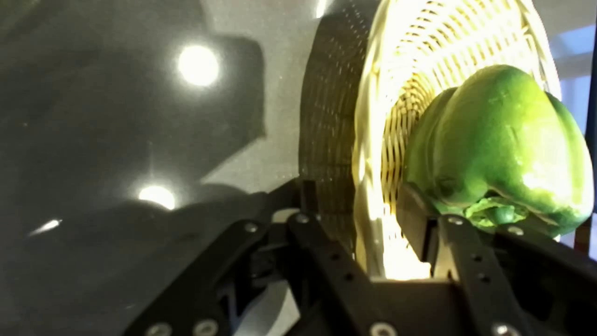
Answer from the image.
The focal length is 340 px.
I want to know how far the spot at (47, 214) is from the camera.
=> 4.6 inches
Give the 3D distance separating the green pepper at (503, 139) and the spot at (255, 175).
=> 4.2 inches
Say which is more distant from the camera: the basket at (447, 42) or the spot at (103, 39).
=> the basket at (447, 42)
